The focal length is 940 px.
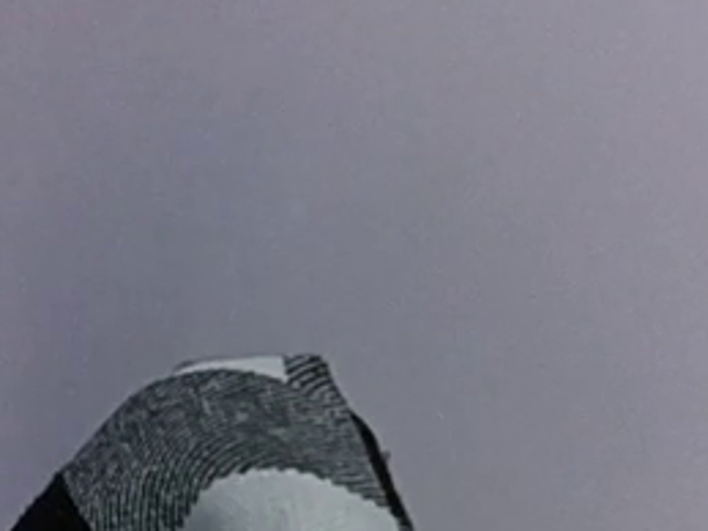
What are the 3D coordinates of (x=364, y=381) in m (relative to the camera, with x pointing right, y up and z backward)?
(0.003, -0.032, -0.260)

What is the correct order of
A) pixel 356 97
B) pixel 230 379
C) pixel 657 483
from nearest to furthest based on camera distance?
pixel 230 379
pixel 356 97
pixel 657 483

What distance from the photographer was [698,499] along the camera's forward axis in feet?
1.039

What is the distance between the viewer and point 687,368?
0.277 m

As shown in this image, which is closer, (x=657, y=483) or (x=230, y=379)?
(x=230, y=379)

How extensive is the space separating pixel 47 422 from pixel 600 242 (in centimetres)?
15.8

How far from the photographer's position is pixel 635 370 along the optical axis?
10.80 inches

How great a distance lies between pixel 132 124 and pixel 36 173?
0.083 feet

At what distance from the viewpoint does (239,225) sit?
0.226 metres

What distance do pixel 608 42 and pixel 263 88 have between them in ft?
0.262

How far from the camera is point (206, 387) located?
113 mm

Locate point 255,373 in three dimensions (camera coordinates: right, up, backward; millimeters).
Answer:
(-12, -13, -114)

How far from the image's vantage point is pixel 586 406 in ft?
0.917

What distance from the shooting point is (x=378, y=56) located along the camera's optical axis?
0.207 m

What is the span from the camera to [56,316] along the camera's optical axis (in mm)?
232

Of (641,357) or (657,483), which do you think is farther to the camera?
(657,483)

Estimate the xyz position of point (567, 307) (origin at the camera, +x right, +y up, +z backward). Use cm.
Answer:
(5.9, -1.1, -25.6)

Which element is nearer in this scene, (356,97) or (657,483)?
(356,97)

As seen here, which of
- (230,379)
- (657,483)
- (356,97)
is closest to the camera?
(230,379)

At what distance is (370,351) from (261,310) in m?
0.033

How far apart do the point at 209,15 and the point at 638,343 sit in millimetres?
155

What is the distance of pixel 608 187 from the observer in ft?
0.771
